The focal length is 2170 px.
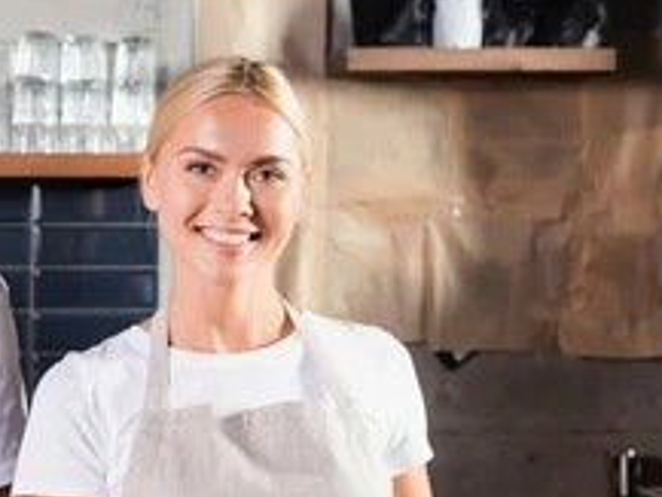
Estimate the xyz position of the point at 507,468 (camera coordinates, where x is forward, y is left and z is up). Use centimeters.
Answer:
(581, -47, -59)

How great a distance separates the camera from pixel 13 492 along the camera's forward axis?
2630mm

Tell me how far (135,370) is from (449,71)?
3003 mm

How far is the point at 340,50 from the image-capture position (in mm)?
5706

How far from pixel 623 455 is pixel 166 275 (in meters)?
1.44

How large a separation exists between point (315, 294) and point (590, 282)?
74 centimetres

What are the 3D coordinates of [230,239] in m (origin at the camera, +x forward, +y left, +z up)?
(2.65, 0.12, 0.01)

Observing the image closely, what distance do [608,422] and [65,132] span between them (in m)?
1.70

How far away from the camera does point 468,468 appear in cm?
579

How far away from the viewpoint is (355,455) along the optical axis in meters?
2.70

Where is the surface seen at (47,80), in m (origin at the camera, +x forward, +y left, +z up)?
(5.19, 0.68, 0.40)

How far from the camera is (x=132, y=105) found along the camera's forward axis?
17.1ft

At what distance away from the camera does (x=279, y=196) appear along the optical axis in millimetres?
2672

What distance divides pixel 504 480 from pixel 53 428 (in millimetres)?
3302

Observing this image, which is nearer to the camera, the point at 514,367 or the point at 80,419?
the point at 80,419

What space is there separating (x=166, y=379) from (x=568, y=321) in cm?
326

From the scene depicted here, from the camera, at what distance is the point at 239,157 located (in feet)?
8.71

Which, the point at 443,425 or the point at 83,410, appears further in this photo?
the point at 443,425

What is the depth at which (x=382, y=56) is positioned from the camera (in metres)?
5.42

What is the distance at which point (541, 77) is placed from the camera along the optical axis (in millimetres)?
5800
